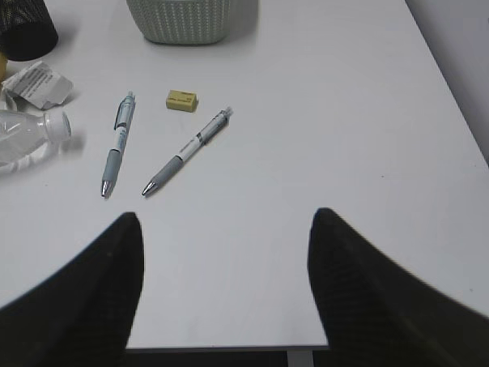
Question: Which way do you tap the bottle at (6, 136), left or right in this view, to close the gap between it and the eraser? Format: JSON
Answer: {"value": "right"}

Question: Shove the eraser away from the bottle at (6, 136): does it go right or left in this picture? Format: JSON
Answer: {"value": "right"}

